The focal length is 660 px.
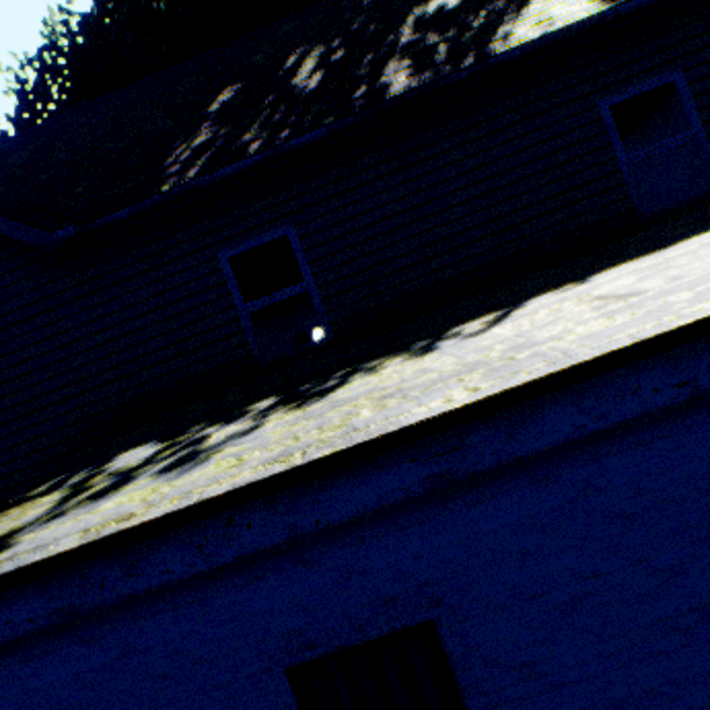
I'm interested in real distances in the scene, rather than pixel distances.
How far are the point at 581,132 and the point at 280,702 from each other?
769cm

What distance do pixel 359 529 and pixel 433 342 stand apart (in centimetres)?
238

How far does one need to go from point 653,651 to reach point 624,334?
5.30 ft

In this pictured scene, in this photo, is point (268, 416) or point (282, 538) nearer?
point (282, 538)

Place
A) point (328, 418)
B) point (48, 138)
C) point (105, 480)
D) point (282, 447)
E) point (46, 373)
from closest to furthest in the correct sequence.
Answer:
point (282, 447) → point (328, 418) → point (105, 480) → point (46, 373) → point (48, 138)

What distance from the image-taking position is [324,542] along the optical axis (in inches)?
132

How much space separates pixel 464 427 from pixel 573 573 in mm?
937

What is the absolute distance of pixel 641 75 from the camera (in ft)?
28.8

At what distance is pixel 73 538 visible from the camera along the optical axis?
11.0ft

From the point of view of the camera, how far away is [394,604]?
3.33 m

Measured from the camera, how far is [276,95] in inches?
396

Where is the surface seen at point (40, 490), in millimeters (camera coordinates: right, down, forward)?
(-2674, 1162, 5265)

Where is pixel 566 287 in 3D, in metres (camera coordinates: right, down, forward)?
(1.73, -0.52, 5.75)

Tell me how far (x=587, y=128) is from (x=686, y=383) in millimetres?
6145

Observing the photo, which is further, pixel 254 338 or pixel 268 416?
pixel 254 338

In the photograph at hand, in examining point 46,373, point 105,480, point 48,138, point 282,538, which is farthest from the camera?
point 48,138

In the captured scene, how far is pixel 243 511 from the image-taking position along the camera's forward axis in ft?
10.8

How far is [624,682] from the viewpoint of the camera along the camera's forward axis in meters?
3.32

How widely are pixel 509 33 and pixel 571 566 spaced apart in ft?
24.7

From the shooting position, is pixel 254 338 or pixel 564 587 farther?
pixel 254 338

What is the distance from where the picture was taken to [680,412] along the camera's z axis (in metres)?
3.43

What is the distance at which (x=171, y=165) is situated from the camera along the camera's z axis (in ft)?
29.6

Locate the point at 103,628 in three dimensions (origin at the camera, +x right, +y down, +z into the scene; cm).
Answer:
(-136, 148, 330)
